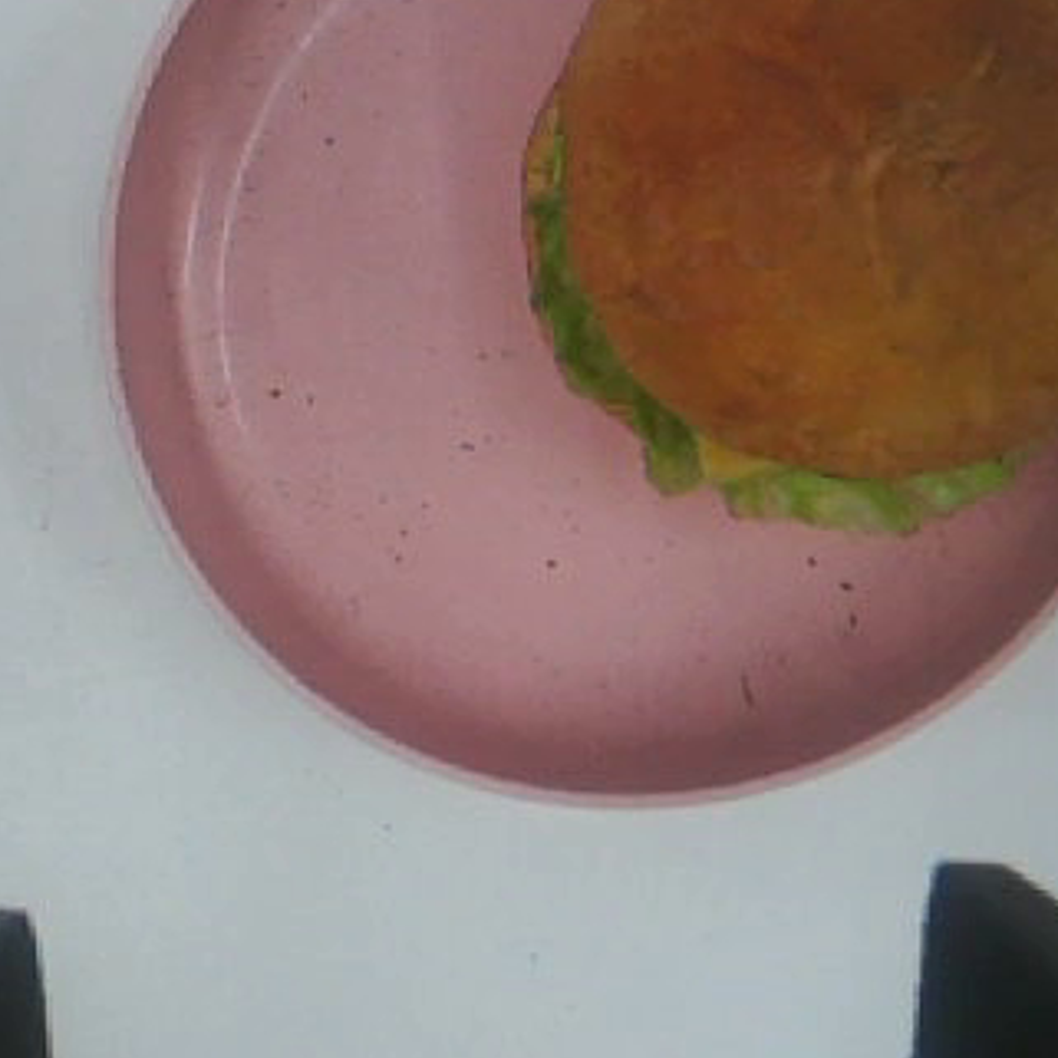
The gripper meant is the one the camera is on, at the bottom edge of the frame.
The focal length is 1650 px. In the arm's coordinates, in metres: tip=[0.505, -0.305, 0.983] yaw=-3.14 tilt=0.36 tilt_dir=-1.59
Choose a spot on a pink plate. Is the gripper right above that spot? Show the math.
Pink plate: pixel (351, 443)
Going straight down, the gripper lands at: (414, 722)
Gap right in the image ~ -0.014 m
Gap up in the image ~ 0.059 m
Image right, in the arm's axes = (cos(yaw), sin(yaw)) = (cos(-3.14), sin(-3.14)) = (-1.000, -0.002)
Image up, in the arm's axes = (-sin(yaw), cos(yaw)) = (0.002, -1.000)
Move = gap right * image right + gap up * image up = -0.014 * (-1.000, -0.002) + 0.059 * (0.002, -1.000) = (0.014, -0.059) m
New position = tip + move = (0.505, -0.305) + (0.014, -0.059) = (0.519, -0.364) m
Distance to move = sqrt(0.014**2 + (-0.059)**2) = 0.061 m
Lined up (within 0.02 m)? 0.061 >= 0.02, so no
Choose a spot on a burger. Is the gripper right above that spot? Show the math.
Burger: pixel (861, 176)
Going straight down, the gripper lands at: (414, 722)
Gap right in the image ~ 0.064 m
Gap up in the image ~ 0.091 m
Image right, in the arm's axes = (cos(yaw), sin(yaw)) = (cos(-3.14), sin(-3.14)) = (-1.000, -0.002)
Image up, in the arm's axes = (-sin(yaw), cos(yaw)) = (0.002, -1.000)
Move = gap right * image right + gap up * image up = 0.064 * (-1.000, -0.002) + 0.091 * (0.002, -1.000) = (-0.064, -0.091) m
New position = tip + move = (0.505, -0.305) + (-0.064, -0.091) = (0.441, -0.396) m
Distance to move = sqrt((-0.064)**2 + (-0.091)**2) = 0.111 m
Lined up (within 0.02 m)? 0.111 >= 0.02, so no
